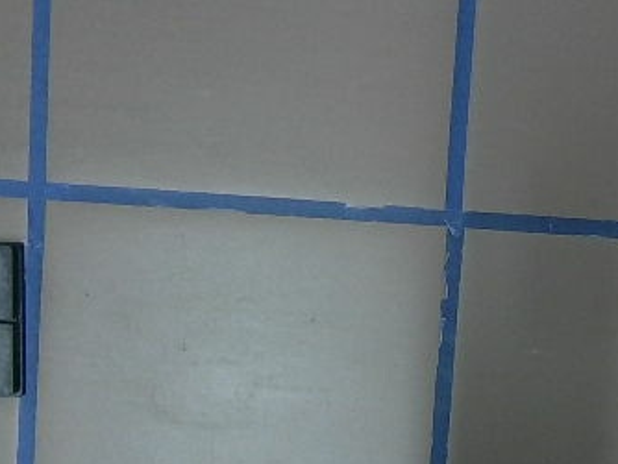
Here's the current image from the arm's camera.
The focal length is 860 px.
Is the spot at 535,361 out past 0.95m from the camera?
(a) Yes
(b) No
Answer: b
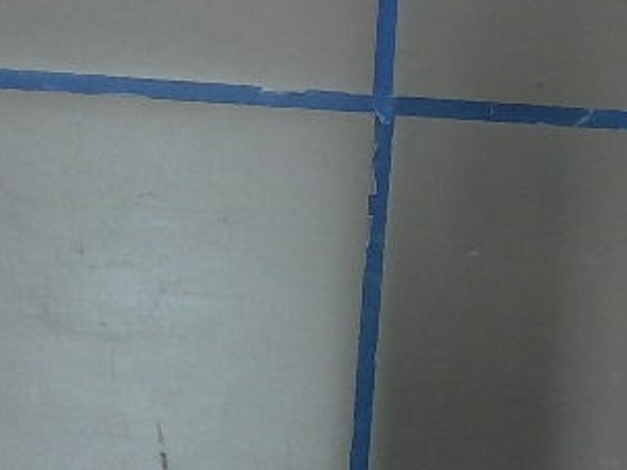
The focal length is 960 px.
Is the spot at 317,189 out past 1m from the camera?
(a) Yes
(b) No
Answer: b
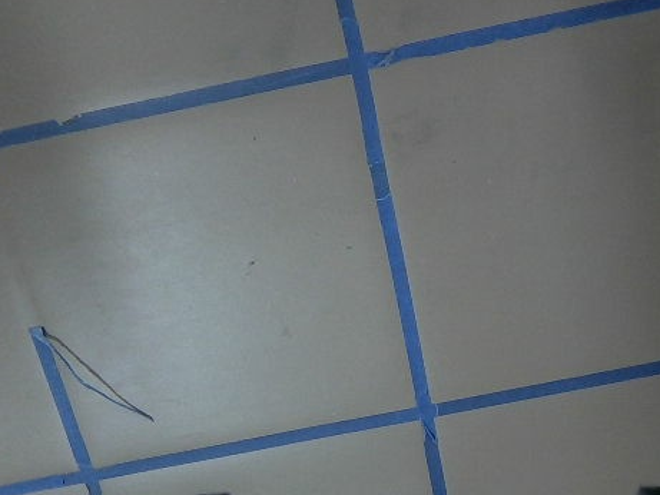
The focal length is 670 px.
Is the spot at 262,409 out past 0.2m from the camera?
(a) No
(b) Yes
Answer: b
